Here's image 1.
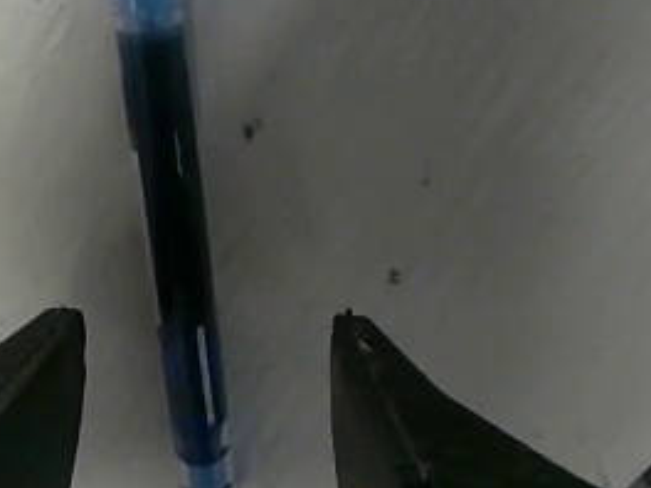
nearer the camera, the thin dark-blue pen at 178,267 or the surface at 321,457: thin dark-blue pen at 178,267
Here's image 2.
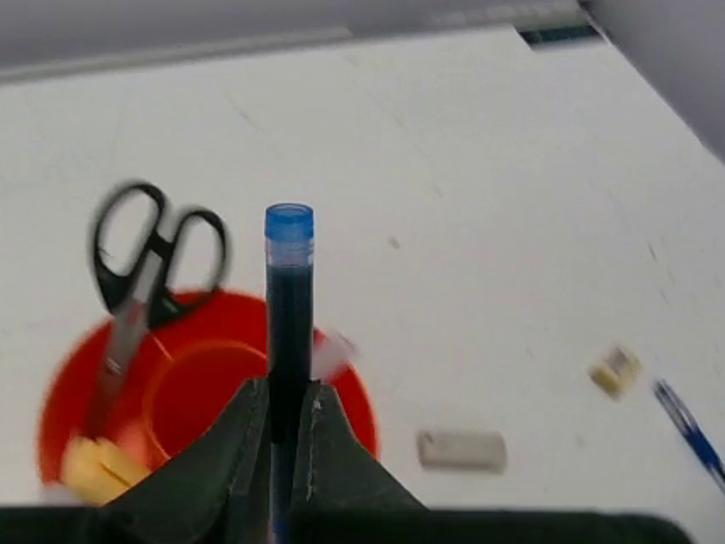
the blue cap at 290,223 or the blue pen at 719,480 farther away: blue pen
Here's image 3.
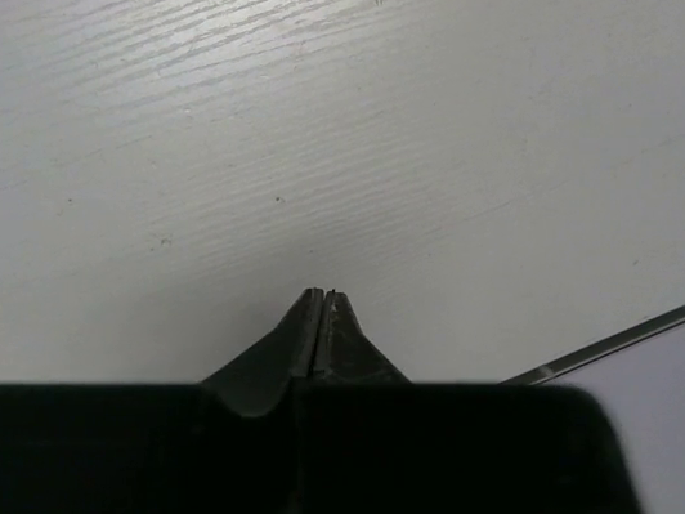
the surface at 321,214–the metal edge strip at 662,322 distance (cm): 20.6
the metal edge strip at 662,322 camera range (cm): 28.4
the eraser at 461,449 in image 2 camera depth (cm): 41.2
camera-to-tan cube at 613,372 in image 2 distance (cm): 47.8
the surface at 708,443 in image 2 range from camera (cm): 47.8
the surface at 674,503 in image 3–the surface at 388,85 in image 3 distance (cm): 31.0
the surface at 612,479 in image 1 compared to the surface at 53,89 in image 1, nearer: surface at 53,89 in image 1
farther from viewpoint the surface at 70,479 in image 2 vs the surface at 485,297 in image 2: surface at 485,297 in image 2
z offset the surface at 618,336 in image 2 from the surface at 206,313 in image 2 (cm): 19.5
